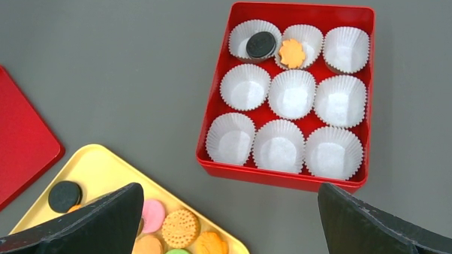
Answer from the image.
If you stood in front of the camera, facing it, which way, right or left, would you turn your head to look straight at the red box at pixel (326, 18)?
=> left
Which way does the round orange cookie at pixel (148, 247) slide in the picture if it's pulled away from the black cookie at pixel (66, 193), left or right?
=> right
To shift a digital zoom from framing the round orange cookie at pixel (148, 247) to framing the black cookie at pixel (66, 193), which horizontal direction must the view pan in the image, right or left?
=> left
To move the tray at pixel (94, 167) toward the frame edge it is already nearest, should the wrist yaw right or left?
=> right
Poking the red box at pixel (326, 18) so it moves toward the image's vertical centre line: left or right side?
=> right
